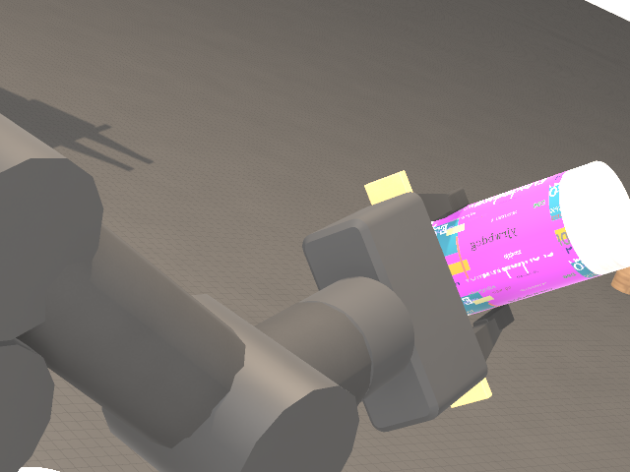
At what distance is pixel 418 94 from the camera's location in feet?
7.453

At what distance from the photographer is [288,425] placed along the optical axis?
1.823ft

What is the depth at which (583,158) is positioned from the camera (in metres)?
2.254

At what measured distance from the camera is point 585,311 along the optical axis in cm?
152.8

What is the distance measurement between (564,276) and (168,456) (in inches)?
10.64

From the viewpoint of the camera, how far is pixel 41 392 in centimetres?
53.3

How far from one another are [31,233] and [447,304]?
0.908ft

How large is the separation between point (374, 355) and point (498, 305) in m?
0.168

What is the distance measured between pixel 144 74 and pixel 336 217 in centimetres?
39.5

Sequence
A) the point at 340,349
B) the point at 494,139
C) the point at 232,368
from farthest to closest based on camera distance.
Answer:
the point at 494,139 > the point at 340,349 > the point at 232,368

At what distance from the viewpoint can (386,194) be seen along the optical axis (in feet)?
2.434

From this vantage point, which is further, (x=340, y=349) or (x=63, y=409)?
(x=63, y=409)

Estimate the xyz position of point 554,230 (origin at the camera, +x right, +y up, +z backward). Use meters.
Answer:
(0.118, 0.003, -0.750)

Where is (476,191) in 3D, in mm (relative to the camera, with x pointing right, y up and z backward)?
(196, 54, -1839)

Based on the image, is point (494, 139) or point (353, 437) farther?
point (494, 139)

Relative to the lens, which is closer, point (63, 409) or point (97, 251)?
point (97, 251)

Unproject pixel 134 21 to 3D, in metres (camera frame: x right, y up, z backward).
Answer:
(-0.245, 0.291, -2.060)

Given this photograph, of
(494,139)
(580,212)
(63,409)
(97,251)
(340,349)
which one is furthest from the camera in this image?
(494,139)

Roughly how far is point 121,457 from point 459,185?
38.92 inches

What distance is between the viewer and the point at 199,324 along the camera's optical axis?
554 millimetres

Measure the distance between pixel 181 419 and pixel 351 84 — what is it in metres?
1.647

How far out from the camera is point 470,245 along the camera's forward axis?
776mm

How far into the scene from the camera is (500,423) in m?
1.171
